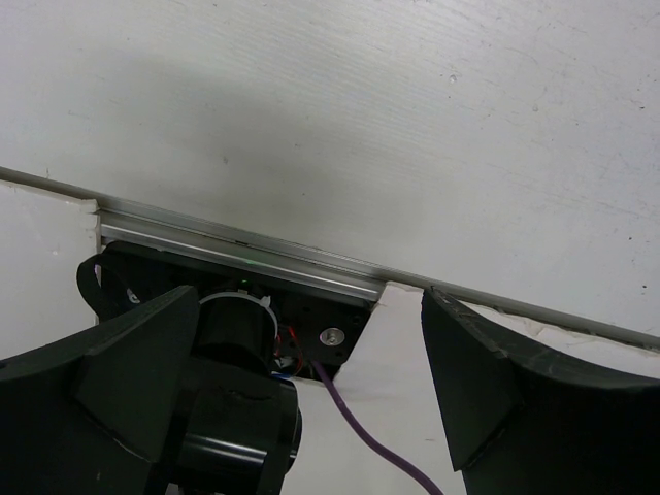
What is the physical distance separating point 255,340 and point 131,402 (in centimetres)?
16.3

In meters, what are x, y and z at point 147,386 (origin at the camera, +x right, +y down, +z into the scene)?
(-0.047, 0.037, 0.110)

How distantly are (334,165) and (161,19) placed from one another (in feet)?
0.40

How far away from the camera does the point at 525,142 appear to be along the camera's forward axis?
0.813ft

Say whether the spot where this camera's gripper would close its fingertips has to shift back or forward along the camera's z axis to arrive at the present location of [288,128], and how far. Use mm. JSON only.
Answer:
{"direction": "forward", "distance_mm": 92}

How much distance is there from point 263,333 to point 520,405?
0.21 meters

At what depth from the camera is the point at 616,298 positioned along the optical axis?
32.1cm

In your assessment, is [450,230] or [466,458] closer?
[466,458]

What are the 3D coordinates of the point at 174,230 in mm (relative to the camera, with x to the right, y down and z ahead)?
(-103, -15, 282)

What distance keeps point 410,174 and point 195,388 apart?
17.7 cm

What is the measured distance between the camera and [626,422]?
0.164ft

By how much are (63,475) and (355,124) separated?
21.4cm

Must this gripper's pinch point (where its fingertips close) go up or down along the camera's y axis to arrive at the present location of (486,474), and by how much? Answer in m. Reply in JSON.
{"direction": "down", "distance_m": 0.034}

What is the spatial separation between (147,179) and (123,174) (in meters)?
0.01

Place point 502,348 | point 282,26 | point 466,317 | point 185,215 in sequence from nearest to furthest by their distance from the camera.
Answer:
point 502,348 < point 466,317 < point 282,26 < point 185,215

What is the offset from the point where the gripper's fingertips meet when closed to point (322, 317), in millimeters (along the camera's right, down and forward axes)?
(5, 35, 168)

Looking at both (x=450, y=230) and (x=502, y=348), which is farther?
(x=450, y=230)

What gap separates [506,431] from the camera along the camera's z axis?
0.266 ft

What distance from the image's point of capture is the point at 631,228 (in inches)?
11.16

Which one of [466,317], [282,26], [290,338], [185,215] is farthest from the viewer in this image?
[290,338]

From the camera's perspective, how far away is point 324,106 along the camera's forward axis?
234 mm

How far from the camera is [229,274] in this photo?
0.969ft

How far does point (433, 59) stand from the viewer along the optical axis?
22.1 cm

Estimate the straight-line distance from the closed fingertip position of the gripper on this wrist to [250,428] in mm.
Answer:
87

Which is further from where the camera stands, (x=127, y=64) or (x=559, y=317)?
(x=559, y=317)

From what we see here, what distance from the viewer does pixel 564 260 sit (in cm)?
29.9

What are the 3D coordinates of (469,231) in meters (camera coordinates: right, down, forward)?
(0.104, -0.014, 0.284)
